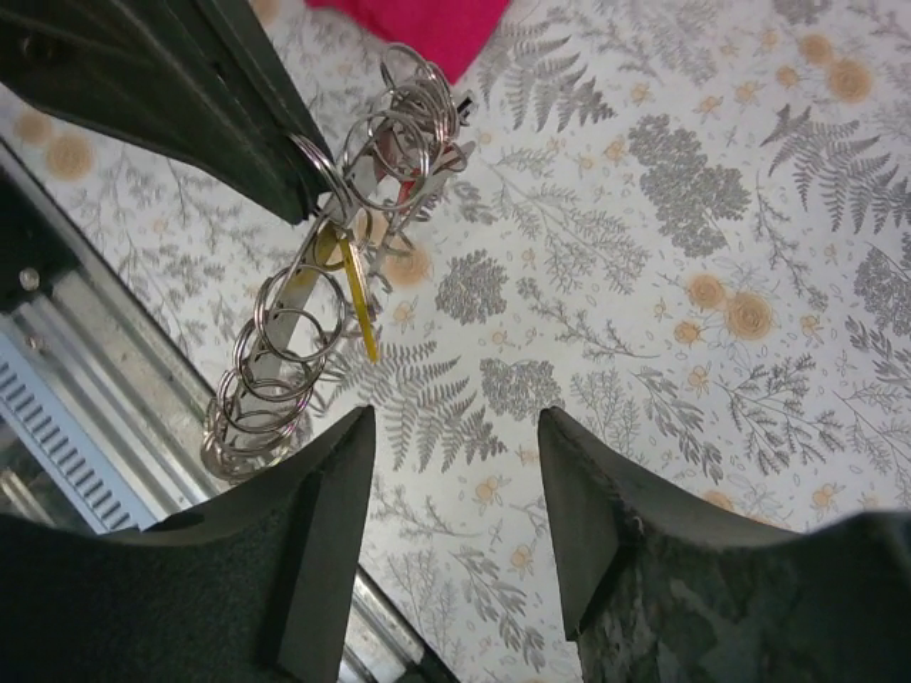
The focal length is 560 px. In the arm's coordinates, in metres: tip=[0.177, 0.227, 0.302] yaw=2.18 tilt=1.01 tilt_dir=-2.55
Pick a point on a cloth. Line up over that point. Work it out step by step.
Cloth: at (450, 32)
Where the gripper would land: (452, 420)
Offset right in the image ≈ -0.003 m
Offset up in the image ≈ 0.322 m
Image right, in the arm's axes = (cos(yaw), sin(yaw)) = (cos(2.18), sin(2.18)) = (-0.572, 0.820)
Image up, in the arm's axes = (-sin(yaw), cos(yaw)) = (-0.820, -0.572)
Move = offset right × image right + offset up × image up = -0.003 × (-0.572, 0.820) + 0.322 × (-0.820, -0.572) = (-0.262, -0.187) m
New position = tip + move = (0.177, 0.227) + (-0.262, -0.187) = (-0.085, 0.040) m
Distance to move = √((-0.262)² + (-0.187)²) = 0.322 m
Lined up already (within 0.02 m)? 0.322 ≥ 0.02, so no
